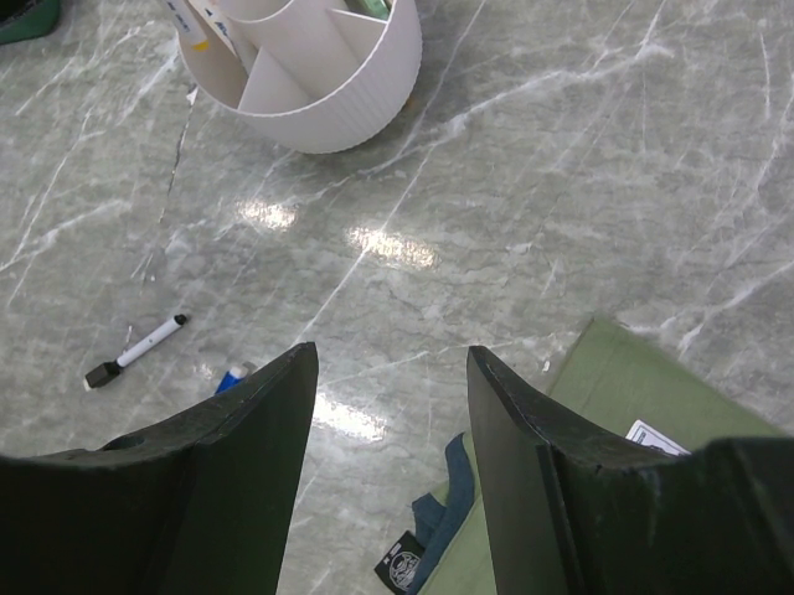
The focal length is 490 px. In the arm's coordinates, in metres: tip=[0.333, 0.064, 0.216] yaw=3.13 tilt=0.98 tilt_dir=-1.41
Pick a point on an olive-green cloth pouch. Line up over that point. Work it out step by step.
Olive-green cloth pouch: pixel (645, 409)
Going straight down, the gripper lands at: (474, 345)
Error right in the picture ≈ 0.109 m
Error up in the picture ≈ -0.041 m
Picture right, in the arm's axes = (cos(yaw), sin(yaw)) = (cos(3.13), sin(3.13)) = (-1.000, 0.012)
Picture up, in the arm's axes = (-sin(yaw), cos(yaw)) = (-0.012, -1.000)
Move = error right × picture right + error up × picture up = 0.109 × (-1.000, 0.012) + (-0.041) × (-0.012, -1.000) = (-0.109, 0.042) m
Target = tip + move = (0.333, 0.064) + (-0.109, 0.042) = (0.224, 0.106) m
Distance to move = √((-0.109)² + 0.042²) = 0.117 m
Lined up before moving (within 0.02 m)? 0.117 ≥ 0.02, so no
